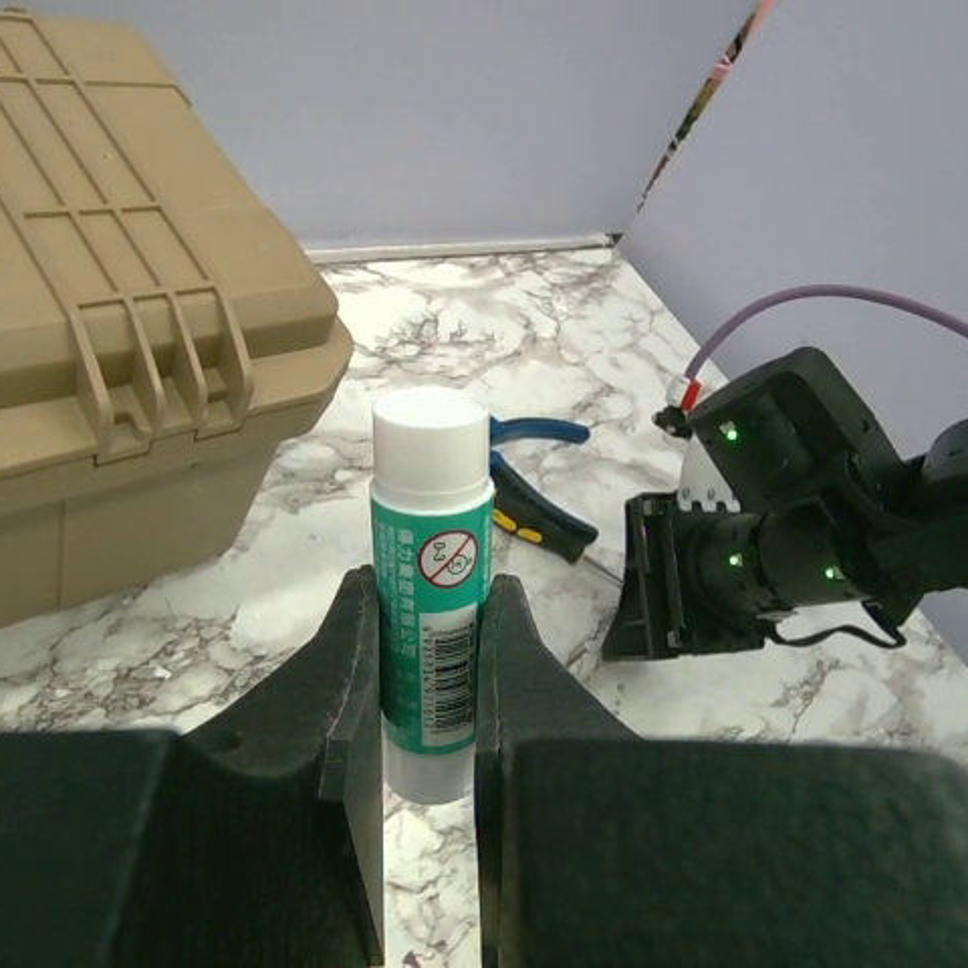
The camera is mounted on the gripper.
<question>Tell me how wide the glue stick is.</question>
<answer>The physical width of the glue stick comes out to 1.7 centimeters.</answer>
